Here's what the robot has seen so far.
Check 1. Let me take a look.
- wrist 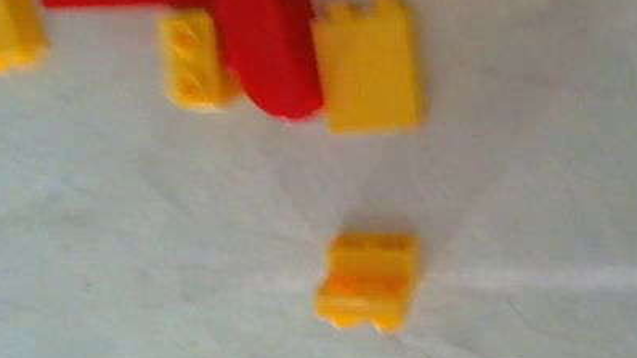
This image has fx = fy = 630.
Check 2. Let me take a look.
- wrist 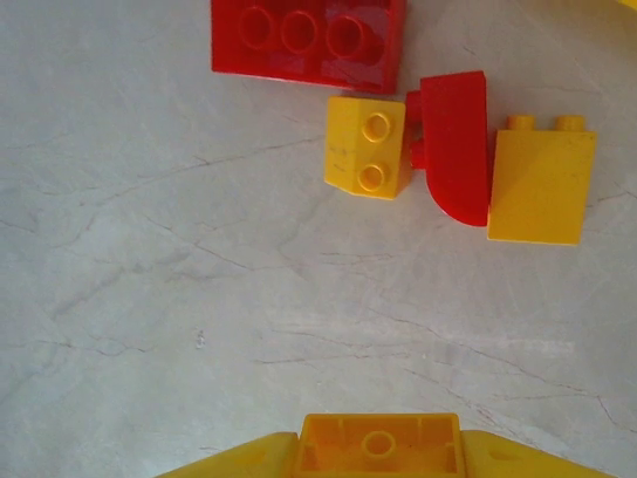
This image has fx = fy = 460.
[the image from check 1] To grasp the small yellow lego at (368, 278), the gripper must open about 0.033 meters.
